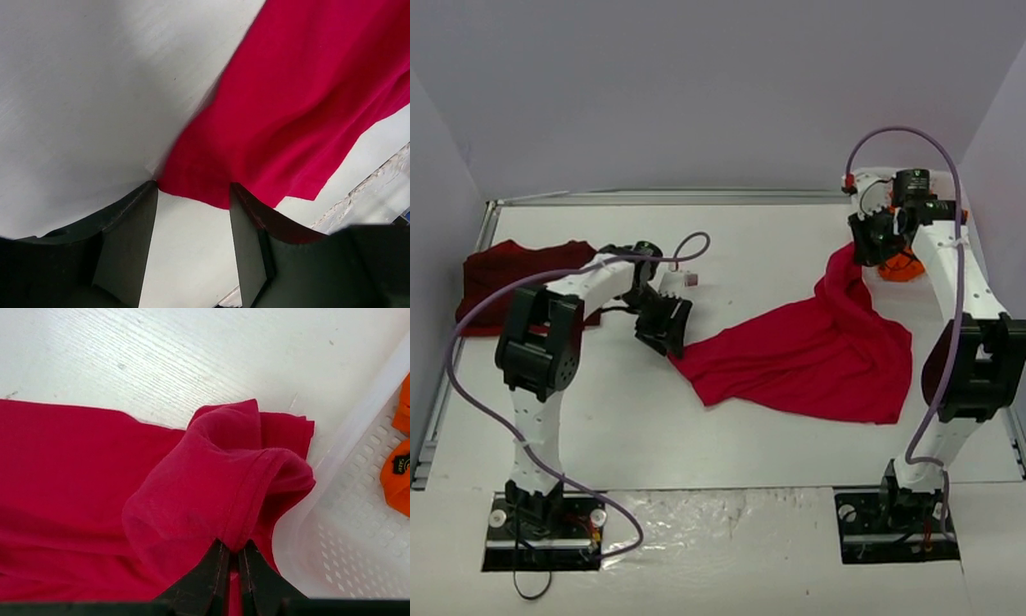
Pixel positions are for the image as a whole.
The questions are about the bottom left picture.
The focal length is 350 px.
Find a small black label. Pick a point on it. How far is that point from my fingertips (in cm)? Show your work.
Where the fingertips would meet: pixel (234, 544), depth ≈ 14.9 cm
Small black label: pixel (404, 463), depth ≈ 27.0 cm
Forward = object depth − fingertip depth = 27.0 − 14.9 = 12.1 cm
Right of the fingertips ≈ 13.3 cm
Down from the fingertips ≈ -4.6 cm
Straight-line distance = √(forward² + right² + down²) = √(12.1² + 13.3² + (-4.6)²) = 18.6 cm
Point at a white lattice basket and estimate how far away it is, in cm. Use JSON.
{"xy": [352, 542], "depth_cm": 31.1}
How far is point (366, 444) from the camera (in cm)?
29.3
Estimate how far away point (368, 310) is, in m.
0.275
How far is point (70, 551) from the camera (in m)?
0.301
